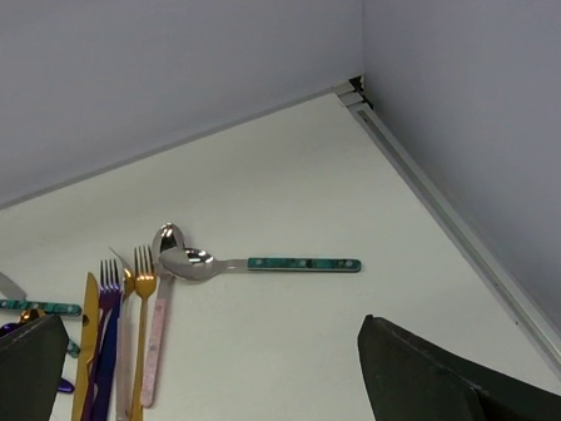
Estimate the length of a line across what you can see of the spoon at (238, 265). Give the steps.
Physical span ≈ 20.7 cm
Endpoints: (162, 265), (361, 265)
Span in pixels = 361 - 162 = 199 px
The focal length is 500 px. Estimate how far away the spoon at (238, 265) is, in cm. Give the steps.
Depth = focal length × physical span / span in pixels = 500 × 20.7 / 199 = 52.0 cm
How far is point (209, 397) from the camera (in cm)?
44.7
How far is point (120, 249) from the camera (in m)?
0.592
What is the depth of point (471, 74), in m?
0.449
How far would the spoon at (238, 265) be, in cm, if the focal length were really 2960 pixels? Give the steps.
Depth = focal length × physical span / span in pixels = 2960 × 20.7 / 199 = 307.9 cm
